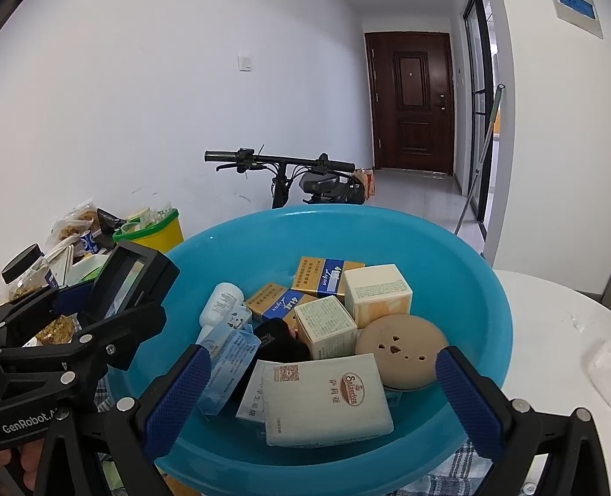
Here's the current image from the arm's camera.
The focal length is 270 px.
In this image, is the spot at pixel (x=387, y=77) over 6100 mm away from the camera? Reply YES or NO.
NO.
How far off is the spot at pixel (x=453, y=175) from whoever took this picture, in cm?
341.6
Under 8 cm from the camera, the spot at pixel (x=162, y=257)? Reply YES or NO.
NO.
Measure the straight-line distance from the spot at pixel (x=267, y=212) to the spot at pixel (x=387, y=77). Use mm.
3857
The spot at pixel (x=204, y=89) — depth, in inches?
35.6
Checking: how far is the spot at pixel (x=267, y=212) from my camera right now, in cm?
36.7
